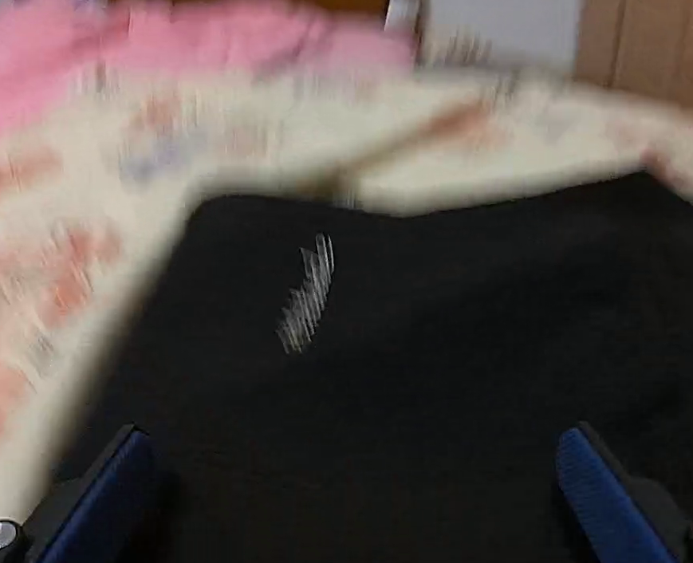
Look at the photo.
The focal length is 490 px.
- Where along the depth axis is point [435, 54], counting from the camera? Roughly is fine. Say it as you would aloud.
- One thousand five hundred eighty-seven millimetres
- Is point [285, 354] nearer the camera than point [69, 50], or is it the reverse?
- Point [285, 354]
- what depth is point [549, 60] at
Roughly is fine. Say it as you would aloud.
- One thousand six hundred forty-four millimetres
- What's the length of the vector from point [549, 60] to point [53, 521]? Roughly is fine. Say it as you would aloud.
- One thousand nine hundred ninety-two millimetres
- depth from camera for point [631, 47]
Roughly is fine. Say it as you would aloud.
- One thousand one hundred nineteen millimetres
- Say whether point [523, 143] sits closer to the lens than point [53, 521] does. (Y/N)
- N
